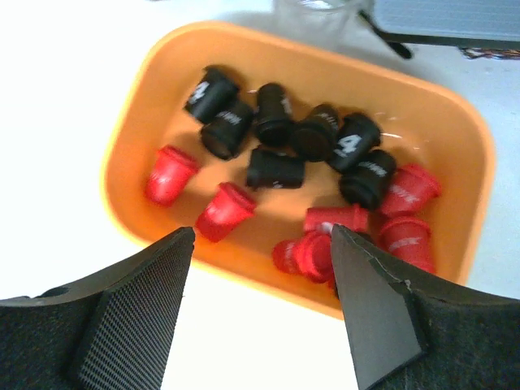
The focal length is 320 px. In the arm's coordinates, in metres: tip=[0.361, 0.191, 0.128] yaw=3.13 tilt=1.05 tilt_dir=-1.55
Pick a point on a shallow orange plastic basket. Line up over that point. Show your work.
Shallow orange plastic basket: at (434, 130)
Going straight down, the gripper lands at: (264, 243)
Gap right in the image ≈ 0.129 m
Gap up in the image ≈ 0.082 m
Image right, in the arm's axes = (cos(yaw), sin(yaw)) = (cos(3.13), sin(3.13)) = (-1.000, 0.012)
Image up, in the arm's axes = (-sin(yaw), cos(yaw)) = (-0.012, -1.000)
Move = gap right × image right + gap up × image up = 0.129 × (-1.000, 0.012) + 0.082 × (-0.012, -1.000) = (-0.130, -0.080) m
New position = tip + move = (0.361, 0.191) + (-0.130, -0.080) = (0.231, 0.111) m
Length of the move = √((-0.130)² + (-0.080)²) = 0.153 m
Lined up before moving (within 0.02 m)? 0.153 ≥ 0.02, so no
